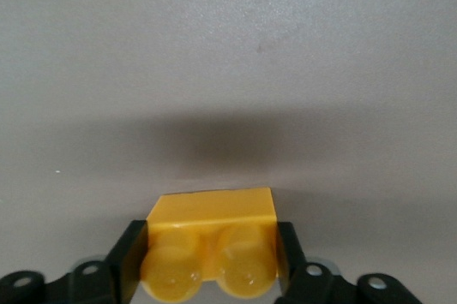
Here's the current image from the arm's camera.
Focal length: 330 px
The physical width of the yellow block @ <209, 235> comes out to 54 millimetres.
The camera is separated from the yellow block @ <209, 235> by 148 millimetres.
